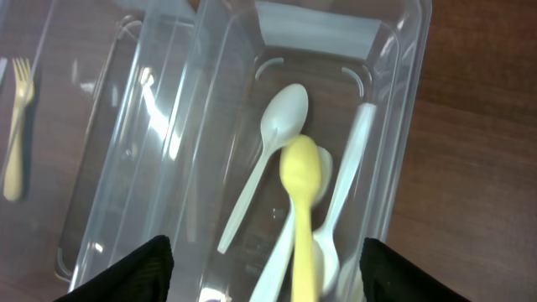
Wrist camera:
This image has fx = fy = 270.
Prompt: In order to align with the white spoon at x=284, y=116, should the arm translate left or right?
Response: Right.

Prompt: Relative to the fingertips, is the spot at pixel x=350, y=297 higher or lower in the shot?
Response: Lower.

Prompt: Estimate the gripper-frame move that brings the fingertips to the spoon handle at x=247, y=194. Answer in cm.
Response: Left by 1.8cm; down by 6.9cm; forward by 13.9cm.

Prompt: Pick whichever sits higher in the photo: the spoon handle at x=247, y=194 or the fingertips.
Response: The spoon handle at x=247, y=194.

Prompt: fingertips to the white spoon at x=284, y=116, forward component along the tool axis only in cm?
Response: About 15.8cm.

